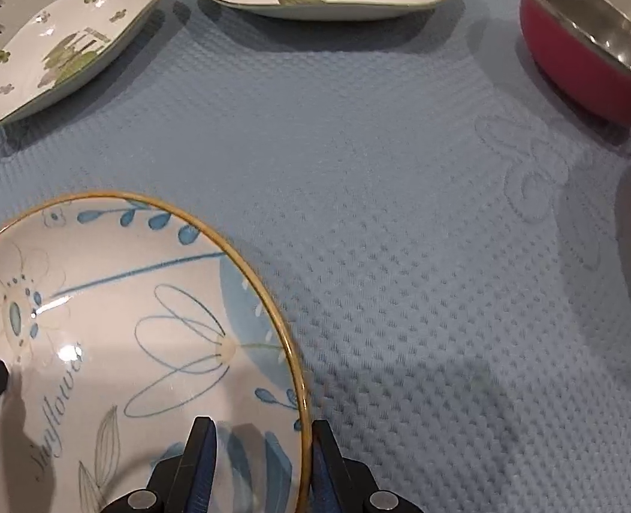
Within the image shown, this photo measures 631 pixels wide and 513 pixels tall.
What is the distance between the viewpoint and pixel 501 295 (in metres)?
0.142

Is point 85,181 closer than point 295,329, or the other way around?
point 295,329

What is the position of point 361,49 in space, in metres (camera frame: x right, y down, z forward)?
(0.031, -0.124, 0.194)

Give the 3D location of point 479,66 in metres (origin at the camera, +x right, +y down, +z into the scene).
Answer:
(0.104, -0.121, 0.191)

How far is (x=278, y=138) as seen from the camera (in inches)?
6.72

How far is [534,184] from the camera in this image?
0.161 metres

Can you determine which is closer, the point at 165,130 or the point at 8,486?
the point at 8,486

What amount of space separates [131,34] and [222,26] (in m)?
0.059

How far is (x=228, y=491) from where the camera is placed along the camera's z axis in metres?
0.102

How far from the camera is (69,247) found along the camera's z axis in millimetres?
137

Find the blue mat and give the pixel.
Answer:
[401, 211]

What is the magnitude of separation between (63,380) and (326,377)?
0.371 ft

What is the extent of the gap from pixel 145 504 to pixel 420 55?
242mm

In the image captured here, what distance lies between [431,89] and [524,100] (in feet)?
0.200

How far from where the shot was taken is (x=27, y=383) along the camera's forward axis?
124 mm

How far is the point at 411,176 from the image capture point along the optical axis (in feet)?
0.529

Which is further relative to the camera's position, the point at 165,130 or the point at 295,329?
the point at 165,130

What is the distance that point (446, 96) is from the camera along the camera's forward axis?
0.589 feet
